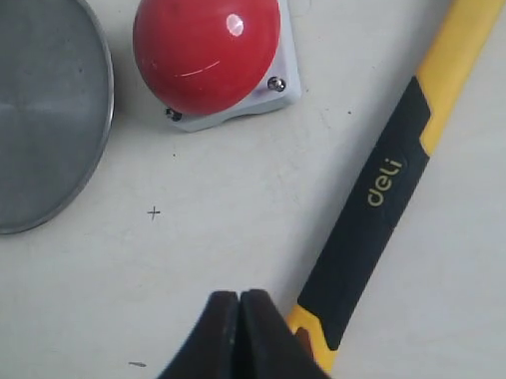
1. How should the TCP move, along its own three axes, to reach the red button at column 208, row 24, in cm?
left: 1.3; up: 6.5; forward: 16.8
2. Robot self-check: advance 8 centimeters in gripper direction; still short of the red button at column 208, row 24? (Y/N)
Y
